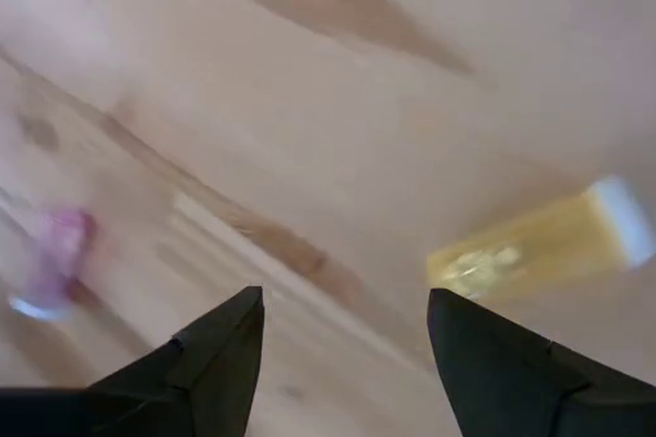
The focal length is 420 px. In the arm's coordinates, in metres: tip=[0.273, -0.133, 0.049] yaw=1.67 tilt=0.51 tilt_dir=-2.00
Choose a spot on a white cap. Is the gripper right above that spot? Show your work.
White cap: pixel (36, 311)
Going straight down, the gripper lands at: (411, 267)
Gap right in the picture ~ -0.242 m
Gap up in the picture ~ -0.046 m
Picture right, in the arm's axes = (cos(yaw), sin(yaw)) = (cos(1.67), sin(1.67)) = (-0.099, 0.995)
Picture up, in the arm's axes = (-sin(yaw), cos(yaw)) = (-0.995, -0.099)
Move = gap right * picture right + gap up * picture up = -0.242 * (-0.099, 0.995) + (-0.046) * (-0.995, -0.099) = (0.070, -0.236) m
Goal = tip + move = (0.273, -0.133) + (0.070, -0.236) = (0.343, -0.369) m
Length of the move = sqrt(0.070**2 + (-0.236)**2) = 0.246 m
Lined up (within 0.02 m)? 0.246 >= 0.02, so no
